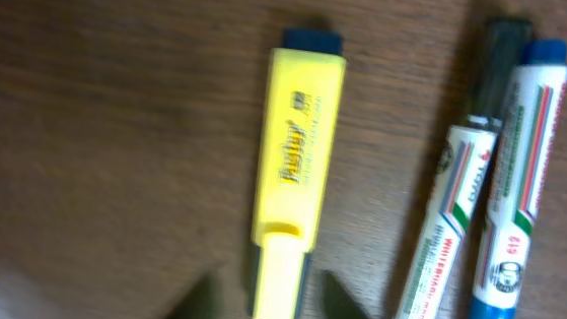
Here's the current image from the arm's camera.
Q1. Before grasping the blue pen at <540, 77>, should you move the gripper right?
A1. yes

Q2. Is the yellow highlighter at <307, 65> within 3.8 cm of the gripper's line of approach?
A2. no

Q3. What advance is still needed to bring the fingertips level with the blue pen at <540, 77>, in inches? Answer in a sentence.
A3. Looking down the gripper's axis, the fingertips are behind the blue pen at <540, 77> by 1.7 in.

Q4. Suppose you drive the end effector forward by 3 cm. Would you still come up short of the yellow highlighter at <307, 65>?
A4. yes

